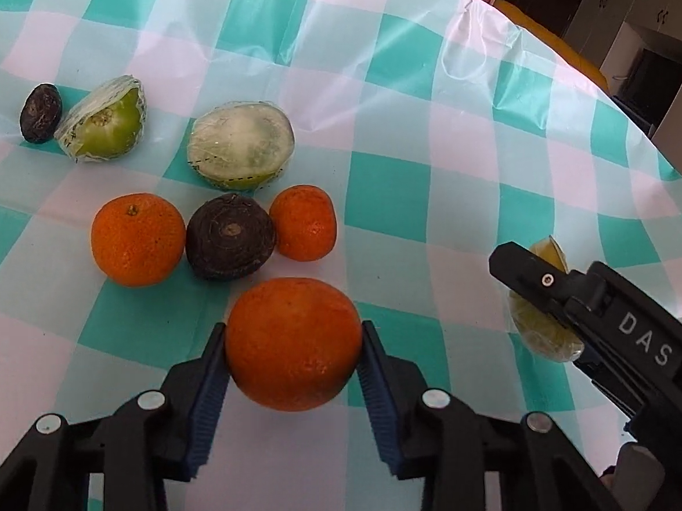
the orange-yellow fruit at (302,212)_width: 2.9 centimeters
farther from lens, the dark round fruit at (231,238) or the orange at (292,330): The dark round fruit
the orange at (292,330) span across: 4.0 centimeters
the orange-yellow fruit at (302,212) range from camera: 16.6 centimeters
